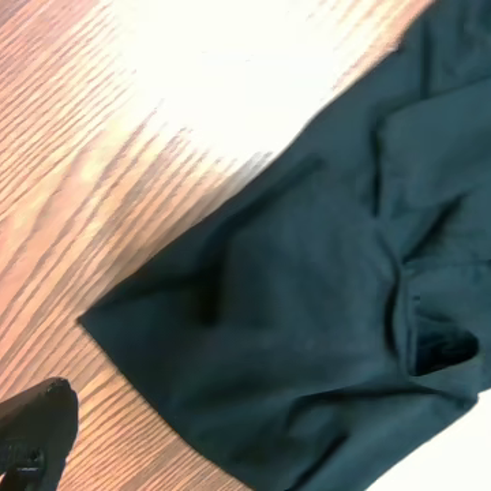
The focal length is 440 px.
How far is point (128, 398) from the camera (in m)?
0.316
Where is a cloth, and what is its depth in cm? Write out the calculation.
Position in the image: (467, 232)
Edge pixels: (327, 108), (470, 405)
Size in the image = √((470 - 327)² + (405 - 108)²) = 330 px
Actual size ≈ 24.5 cm
Distance from the camera = focal length · actual size / size in the image = 440 · 24.5 / 330 = 32.7 cm
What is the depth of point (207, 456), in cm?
32.4
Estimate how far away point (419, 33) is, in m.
0.297
